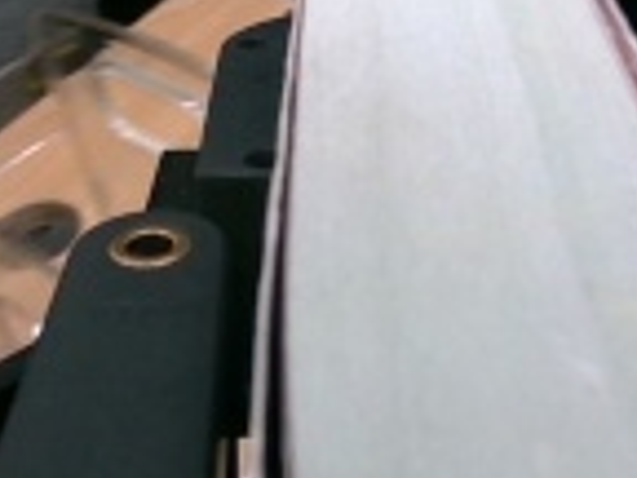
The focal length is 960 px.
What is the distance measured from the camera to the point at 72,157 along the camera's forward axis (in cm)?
42.0

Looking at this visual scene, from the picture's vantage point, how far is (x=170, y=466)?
0.189 feet

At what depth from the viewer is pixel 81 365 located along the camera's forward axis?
2.55 inches

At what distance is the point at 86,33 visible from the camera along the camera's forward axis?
0.360 metres

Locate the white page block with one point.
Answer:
(453, 143)

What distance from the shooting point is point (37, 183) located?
1.360 feet

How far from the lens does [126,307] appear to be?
7.0 cm

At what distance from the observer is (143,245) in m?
0.078

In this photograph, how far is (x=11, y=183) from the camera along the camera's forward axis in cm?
40.5
